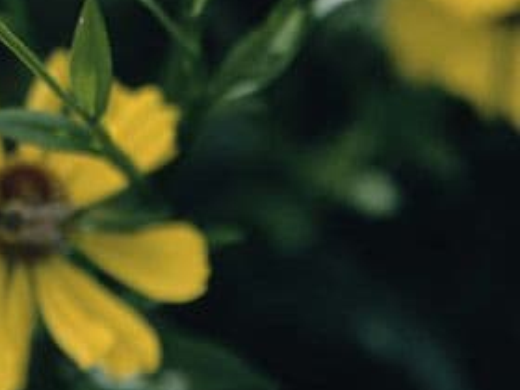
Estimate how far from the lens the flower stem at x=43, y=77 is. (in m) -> The depth is 0.373 m.
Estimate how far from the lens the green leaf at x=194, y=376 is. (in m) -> The depth is 0.436 m.
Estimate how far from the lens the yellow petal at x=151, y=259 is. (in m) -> The depth is 0.423 m.
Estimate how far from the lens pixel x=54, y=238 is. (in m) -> The depth is 0.424 m.
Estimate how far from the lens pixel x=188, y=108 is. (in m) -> The depth is 0.421 m.
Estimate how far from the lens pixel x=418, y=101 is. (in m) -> The depth is 0.545 m.
